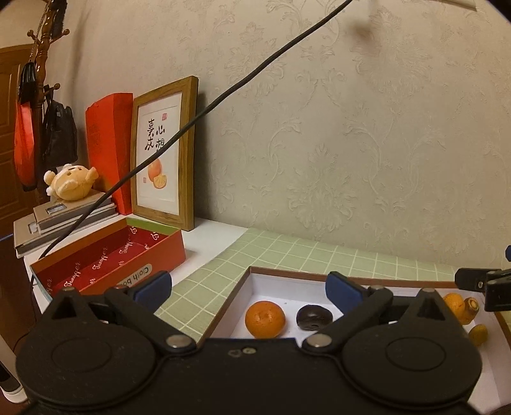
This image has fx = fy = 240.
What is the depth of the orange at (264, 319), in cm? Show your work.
Physical size ~ 4.4 cm
Endpoints: (244, 319), (286, 319)
Size in the image = 286 - 244 = 42 px
Distance from the camera = focal length * physical size / size in the image = 240 * 4.4 / 42 = 25.1 cm
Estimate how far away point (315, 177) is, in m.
0.436
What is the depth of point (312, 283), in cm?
28.1
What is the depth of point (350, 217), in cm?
42.3
